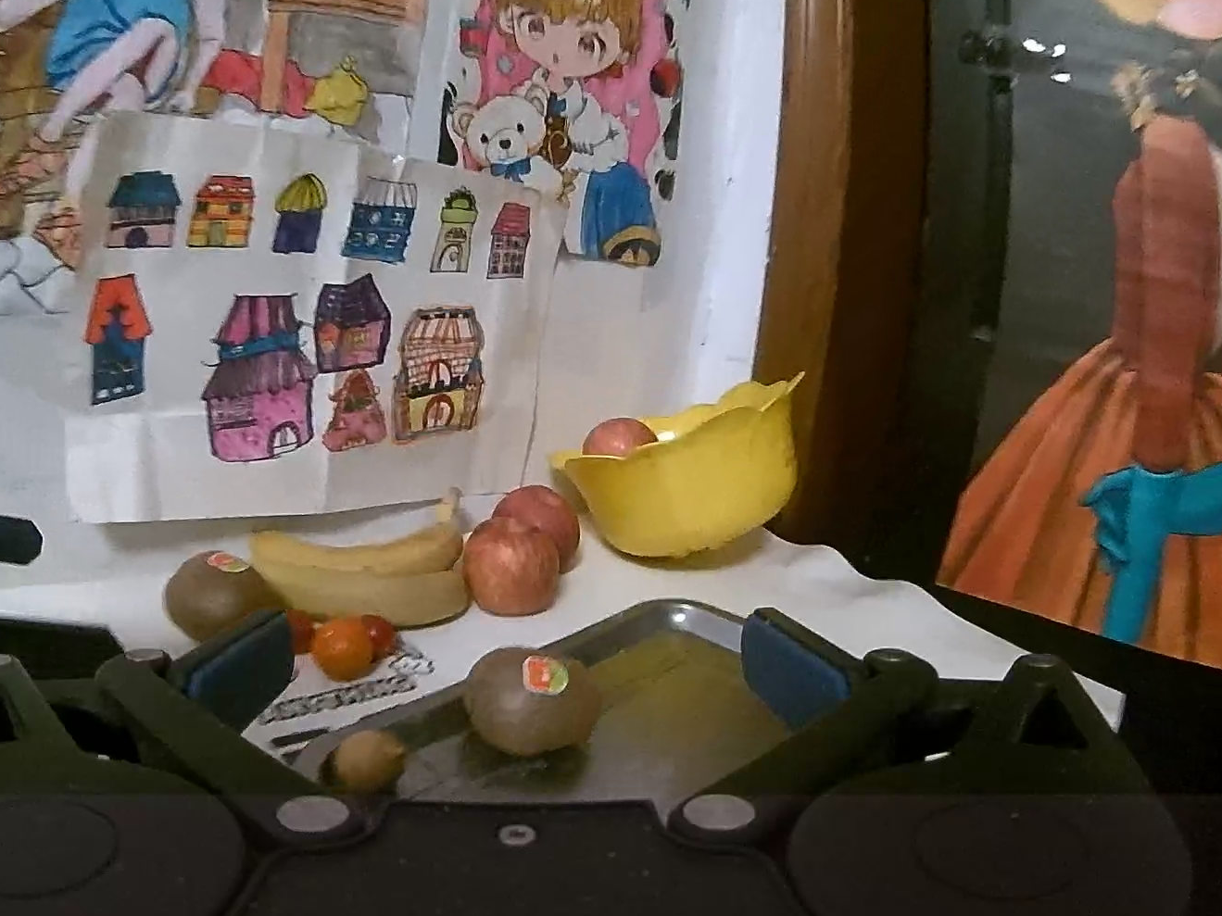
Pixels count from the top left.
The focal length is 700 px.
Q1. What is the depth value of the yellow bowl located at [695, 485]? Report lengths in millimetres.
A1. It's roughly 486 mm from the lens.

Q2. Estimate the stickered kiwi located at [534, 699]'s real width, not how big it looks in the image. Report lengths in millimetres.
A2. That'd be about 66 mm.

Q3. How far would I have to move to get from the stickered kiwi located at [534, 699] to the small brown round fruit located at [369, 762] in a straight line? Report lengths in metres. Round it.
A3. Approximately 0.08 m.

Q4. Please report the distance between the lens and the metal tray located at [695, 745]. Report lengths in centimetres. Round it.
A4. The metal tray located at [695, 745] sits about 33 cm away.

